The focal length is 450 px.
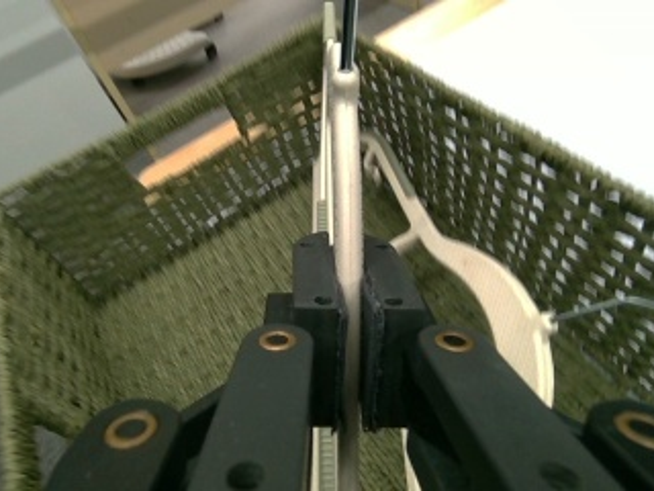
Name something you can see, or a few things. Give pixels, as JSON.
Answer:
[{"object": "slim cream utensil handle", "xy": [344, 193]}]

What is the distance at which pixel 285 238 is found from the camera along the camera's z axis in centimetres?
34.5

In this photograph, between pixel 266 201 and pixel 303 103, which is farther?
pixel 266 201

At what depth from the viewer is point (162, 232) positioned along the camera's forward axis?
1.105 ft

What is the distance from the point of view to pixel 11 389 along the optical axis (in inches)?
6.90

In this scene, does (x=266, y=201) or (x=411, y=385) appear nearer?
(x=411, y=385)

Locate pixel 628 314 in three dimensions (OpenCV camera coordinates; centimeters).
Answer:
(14.2, 3.2, 21.9)

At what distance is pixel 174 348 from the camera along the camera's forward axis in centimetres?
30.4

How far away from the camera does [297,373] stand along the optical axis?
6.3 cm

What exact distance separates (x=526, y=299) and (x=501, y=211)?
69 millimetres

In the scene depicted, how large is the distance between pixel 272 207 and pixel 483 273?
0.645 feet

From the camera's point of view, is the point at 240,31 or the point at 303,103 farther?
the point at 240,31

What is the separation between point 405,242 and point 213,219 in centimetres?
16.1

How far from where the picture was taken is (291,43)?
1.008 ft

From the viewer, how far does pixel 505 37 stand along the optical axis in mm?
463

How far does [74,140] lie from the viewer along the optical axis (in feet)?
4.11

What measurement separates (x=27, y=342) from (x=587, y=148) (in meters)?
0.40

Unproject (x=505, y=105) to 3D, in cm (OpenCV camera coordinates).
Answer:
(15.6, -12.3, 40.1)
